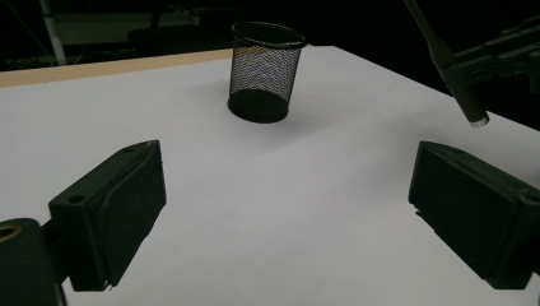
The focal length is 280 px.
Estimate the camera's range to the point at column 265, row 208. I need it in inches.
9.4 in
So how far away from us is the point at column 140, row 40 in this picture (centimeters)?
112.3 cm
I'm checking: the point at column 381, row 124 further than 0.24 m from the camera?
Yes
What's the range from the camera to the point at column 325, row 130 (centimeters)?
36.0 cm
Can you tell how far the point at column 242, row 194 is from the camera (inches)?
9.7 in
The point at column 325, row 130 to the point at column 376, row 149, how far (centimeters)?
6.7 cm
